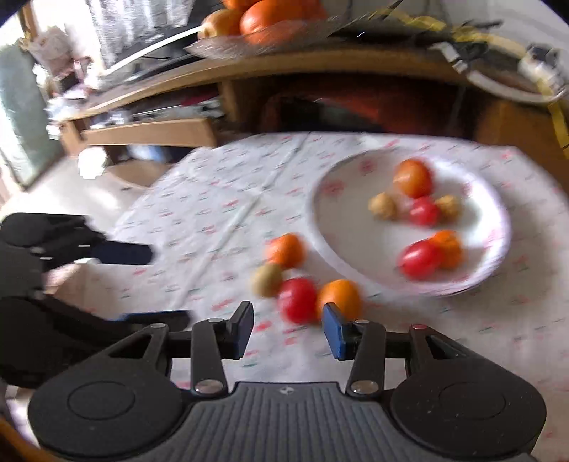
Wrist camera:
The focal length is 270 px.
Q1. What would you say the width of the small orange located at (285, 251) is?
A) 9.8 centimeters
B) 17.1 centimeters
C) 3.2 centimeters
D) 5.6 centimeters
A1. C

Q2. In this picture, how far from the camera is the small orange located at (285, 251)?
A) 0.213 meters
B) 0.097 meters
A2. A

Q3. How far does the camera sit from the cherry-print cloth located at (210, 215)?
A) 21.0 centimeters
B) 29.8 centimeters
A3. B

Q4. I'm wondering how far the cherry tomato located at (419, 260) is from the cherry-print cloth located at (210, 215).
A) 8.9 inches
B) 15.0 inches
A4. A

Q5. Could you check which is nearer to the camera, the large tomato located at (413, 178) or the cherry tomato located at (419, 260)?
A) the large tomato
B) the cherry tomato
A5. B

